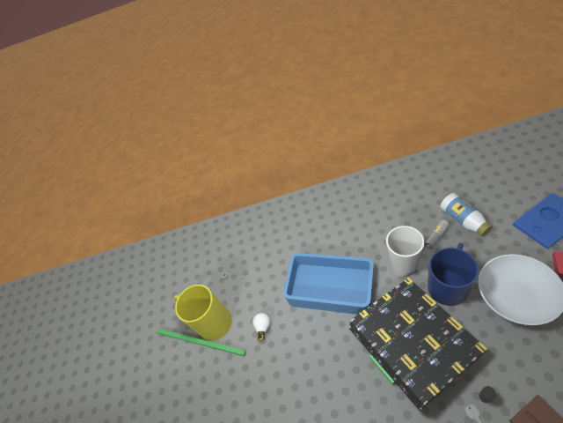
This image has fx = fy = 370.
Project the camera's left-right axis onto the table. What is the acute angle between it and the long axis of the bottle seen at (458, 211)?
About 60 degrees
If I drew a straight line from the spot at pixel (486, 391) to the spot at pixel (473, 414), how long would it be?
About 46 millimeters
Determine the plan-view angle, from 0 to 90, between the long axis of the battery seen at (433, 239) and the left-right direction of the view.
About 48 degrees
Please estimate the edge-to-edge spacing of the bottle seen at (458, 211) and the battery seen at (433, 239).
About 17 millimeters
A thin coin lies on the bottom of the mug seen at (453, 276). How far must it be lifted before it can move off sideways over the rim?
About 84 millimeters
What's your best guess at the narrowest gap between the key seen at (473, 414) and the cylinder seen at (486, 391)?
About 15 millimeters
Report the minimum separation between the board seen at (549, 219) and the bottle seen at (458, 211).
About 50 millimeters
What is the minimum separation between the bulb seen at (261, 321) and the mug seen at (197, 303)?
About 56 millimeters
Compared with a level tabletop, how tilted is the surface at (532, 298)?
About 1 degree
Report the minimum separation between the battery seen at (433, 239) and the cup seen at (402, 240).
About 42 millimeters
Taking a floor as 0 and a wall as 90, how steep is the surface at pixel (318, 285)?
About 0 degrees
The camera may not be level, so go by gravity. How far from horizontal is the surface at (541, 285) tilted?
About 38 degrees
